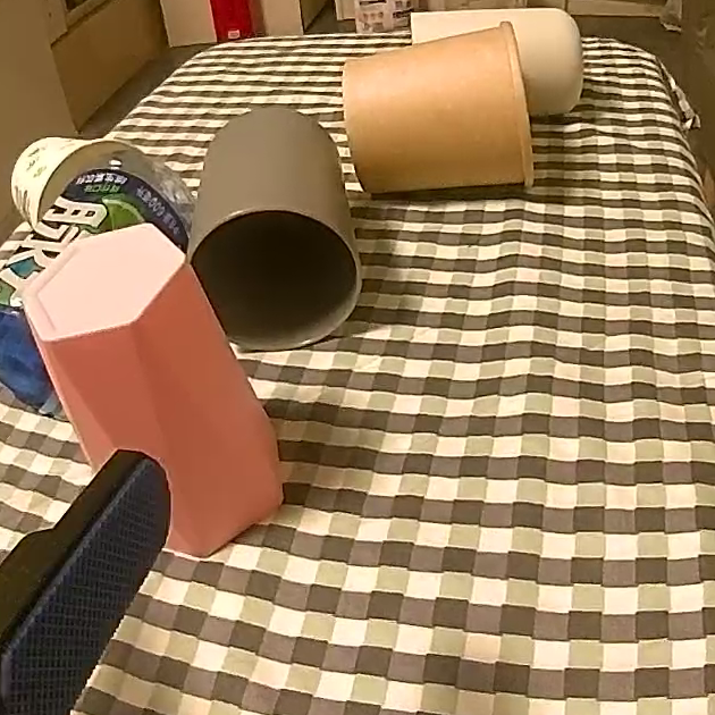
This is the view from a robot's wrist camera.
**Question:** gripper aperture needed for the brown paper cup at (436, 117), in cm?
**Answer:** A grasp on the brown paper cup at (436, 117) requires a jaw opening of about 8.7cm.

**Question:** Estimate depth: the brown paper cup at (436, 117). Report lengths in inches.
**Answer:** Seen from the camera, the brown paper cup at (436, 117) lies at a depth of 12.9in.

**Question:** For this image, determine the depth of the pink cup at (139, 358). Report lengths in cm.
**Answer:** The distance from the camera to the pink cup at (139, 358) is 16.7cm.

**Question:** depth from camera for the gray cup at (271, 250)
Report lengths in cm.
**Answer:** Seen from the camera, the gray cup at (271, 250) lies at a depth of 32.2cm.

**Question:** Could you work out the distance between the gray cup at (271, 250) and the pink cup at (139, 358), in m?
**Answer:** In the real scene, the gray cup at (271, 250) and the pink cup at (139, 358) are separated by 0.159m, point to point.

